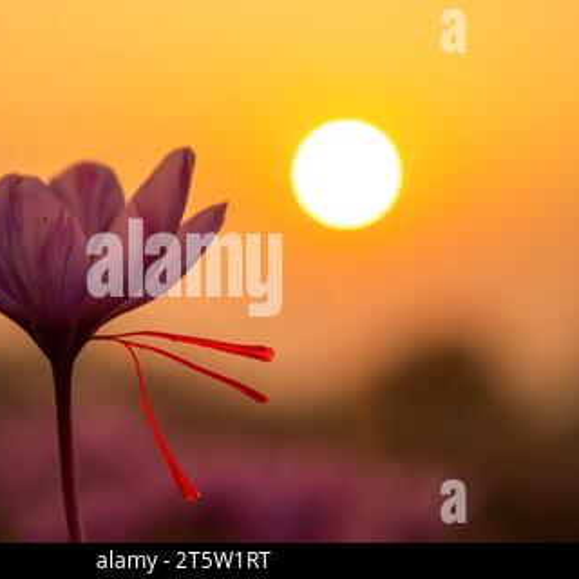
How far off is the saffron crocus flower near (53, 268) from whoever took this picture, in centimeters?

~25 cm

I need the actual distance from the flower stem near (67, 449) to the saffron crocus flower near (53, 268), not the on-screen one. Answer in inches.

~1 in

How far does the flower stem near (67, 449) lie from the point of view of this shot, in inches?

~9 in

